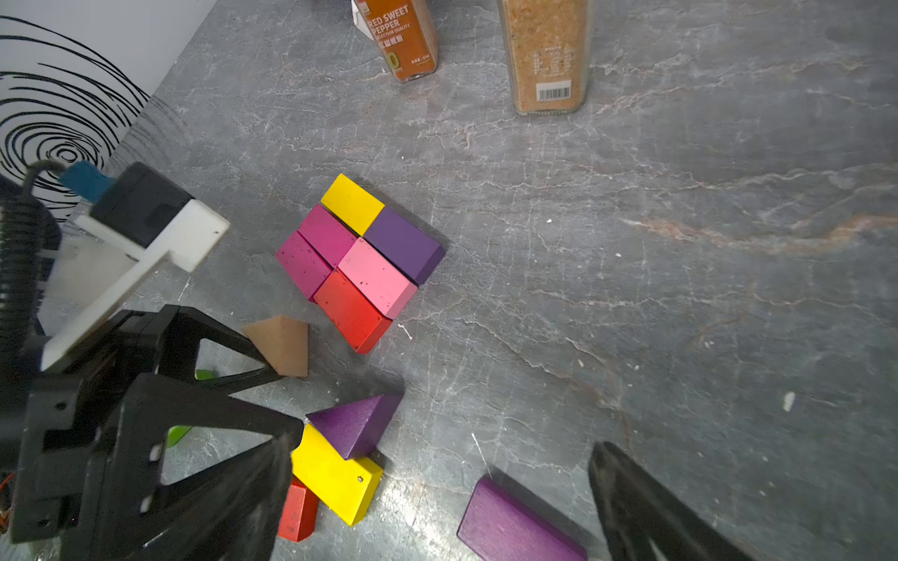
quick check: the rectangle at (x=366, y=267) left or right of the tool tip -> Left
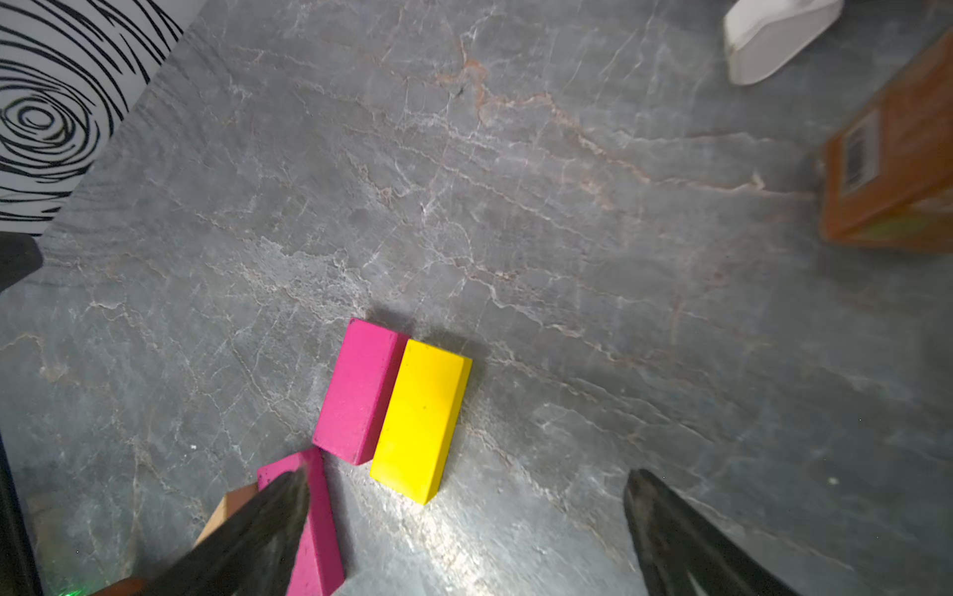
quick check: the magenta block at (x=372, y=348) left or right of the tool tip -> Left
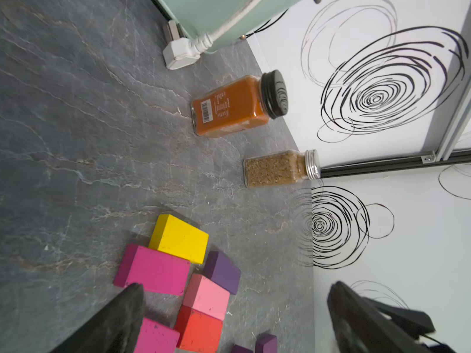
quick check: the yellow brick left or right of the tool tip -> Left
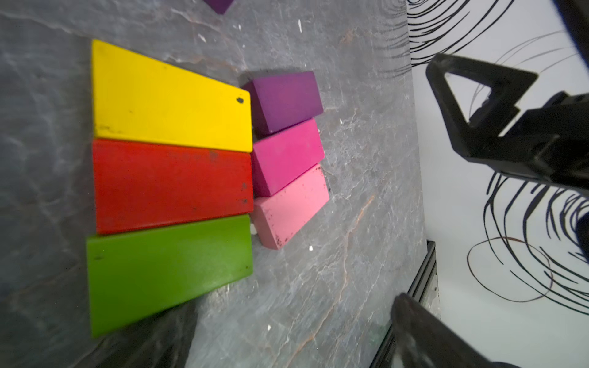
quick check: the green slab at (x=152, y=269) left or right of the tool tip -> Left
